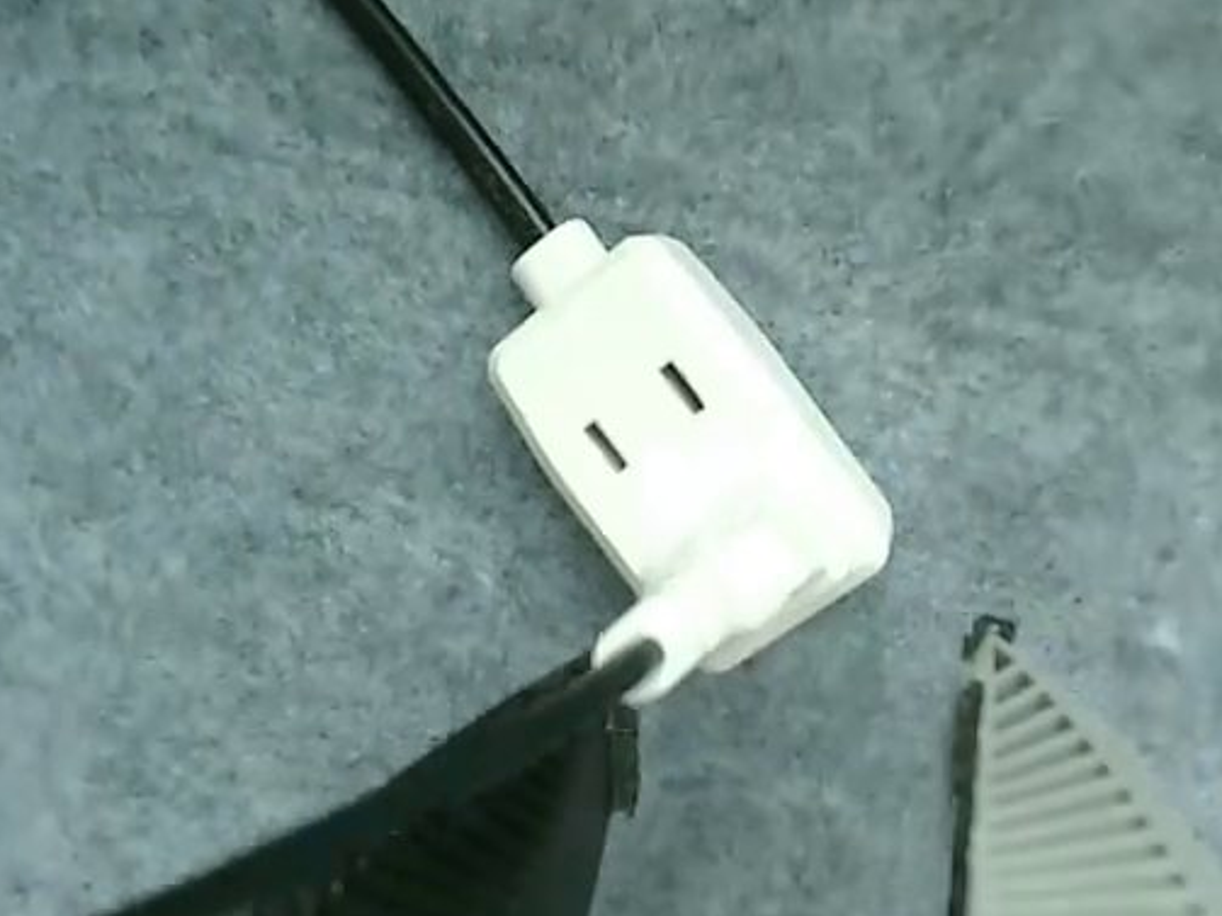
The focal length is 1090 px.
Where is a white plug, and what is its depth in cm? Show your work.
Location: (688, 448)
Edge pixels: (524, 255), (777, 635)
Span in pixels = sqrt((777 - 524)^2 + (635 - 255)^2) = 457 px
True span ≈ 5.2 cm
Distance = focal length * true span / span in pixels = 1090 * 5.2 / 457 = 12.4 cm
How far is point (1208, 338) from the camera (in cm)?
12.8
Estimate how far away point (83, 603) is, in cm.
16.6
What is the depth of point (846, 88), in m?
0.13
